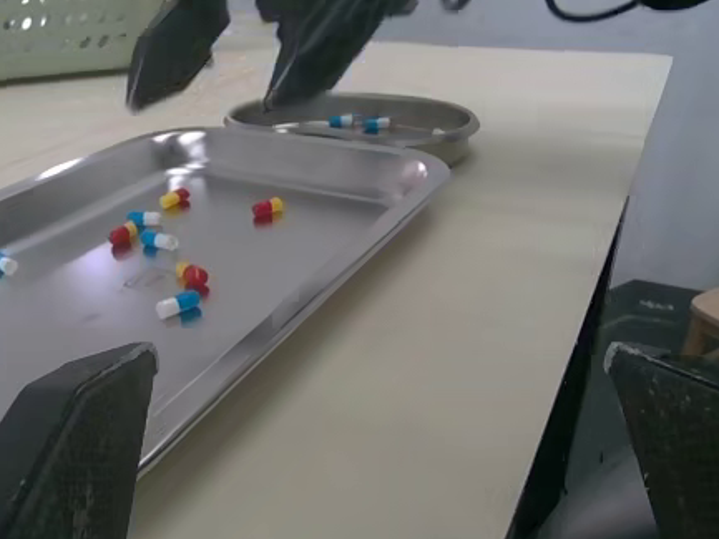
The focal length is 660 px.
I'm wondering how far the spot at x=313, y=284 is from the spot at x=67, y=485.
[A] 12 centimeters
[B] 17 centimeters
B
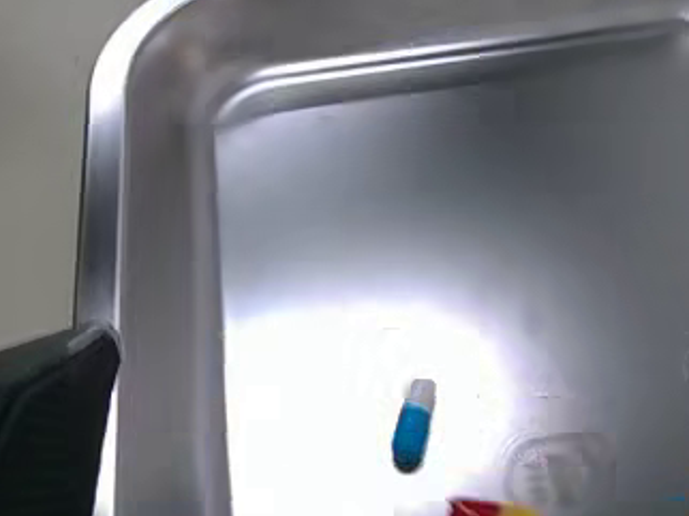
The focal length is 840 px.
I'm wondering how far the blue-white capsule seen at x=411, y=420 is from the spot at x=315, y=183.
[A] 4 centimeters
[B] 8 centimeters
B
